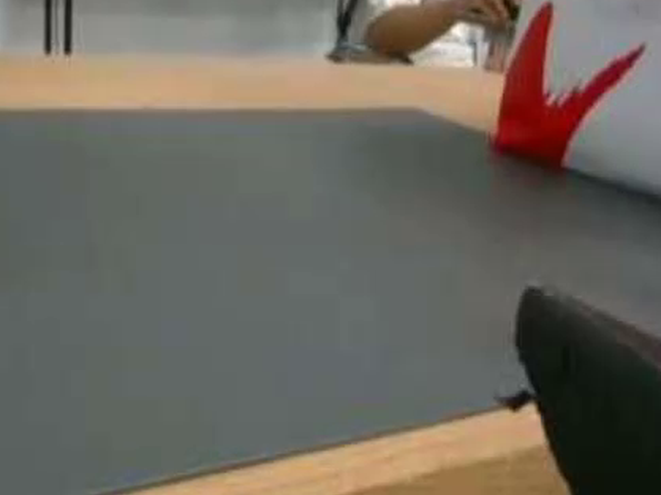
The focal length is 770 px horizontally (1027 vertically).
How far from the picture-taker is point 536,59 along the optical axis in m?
0.606

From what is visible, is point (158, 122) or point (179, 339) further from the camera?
point (158, 122)

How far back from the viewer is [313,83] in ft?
2.754

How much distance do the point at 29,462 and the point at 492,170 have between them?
45.3 centimetres

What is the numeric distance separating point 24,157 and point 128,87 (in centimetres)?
24.9

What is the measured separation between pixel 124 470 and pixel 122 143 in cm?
33.1

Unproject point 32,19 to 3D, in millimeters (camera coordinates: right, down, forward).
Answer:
(-1156, -676, 2889)

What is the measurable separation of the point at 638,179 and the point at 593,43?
0.242 feet

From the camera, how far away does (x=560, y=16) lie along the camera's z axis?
581 mm

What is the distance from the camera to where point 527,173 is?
0.614 m

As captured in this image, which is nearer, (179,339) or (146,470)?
(146,470)

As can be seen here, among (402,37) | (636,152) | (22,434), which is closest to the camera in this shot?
(22,434)

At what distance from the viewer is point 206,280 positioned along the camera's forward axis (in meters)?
0.355

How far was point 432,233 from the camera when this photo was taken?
1.543ft

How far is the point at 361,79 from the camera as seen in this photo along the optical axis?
90.8 cm

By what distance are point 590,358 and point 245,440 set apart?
153 mm

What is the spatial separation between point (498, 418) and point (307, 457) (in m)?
0.086

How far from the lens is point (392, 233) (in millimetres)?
453

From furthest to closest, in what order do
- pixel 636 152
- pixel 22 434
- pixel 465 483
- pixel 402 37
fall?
pixel 402 37 > pixel 636 152 > pixel 465 483 > pixel 22 434

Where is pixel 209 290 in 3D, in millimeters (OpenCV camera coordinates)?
(-55, 14, 346)

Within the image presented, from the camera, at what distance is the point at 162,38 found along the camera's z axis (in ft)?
10.605

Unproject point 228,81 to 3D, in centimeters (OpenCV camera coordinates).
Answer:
(-10.6, -12.8, 79.7)

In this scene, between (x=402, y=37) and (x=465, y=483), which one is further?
(x=402, y=37)
